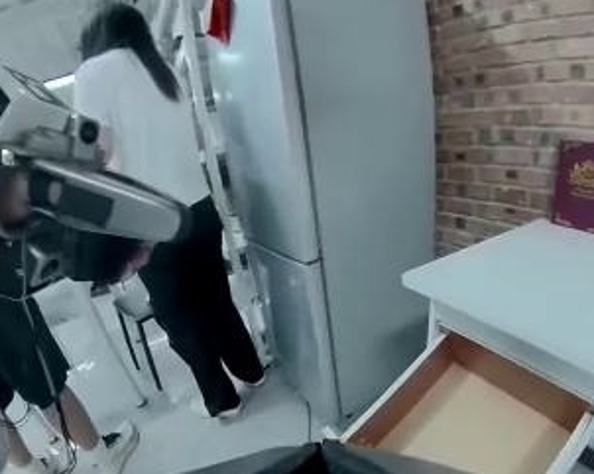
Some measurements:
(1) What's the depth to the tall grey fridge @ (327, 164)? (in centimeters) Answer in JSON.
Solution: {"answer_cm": 73.6}
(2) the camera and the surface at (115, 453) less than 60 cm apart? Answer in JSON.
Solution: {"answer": false}
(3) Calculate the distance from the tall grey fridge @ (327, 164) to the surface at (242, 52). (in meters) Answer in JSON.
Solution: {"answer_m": 0.375}
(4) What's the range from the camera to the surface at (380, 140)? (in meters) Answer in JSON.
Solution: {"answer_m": 0.800}
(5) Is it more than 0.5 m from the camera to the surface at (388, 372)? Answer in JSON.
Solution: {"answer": true}
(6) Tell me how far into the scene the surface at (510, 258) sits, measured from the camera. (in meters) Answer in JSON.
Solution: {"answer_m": 0.493}
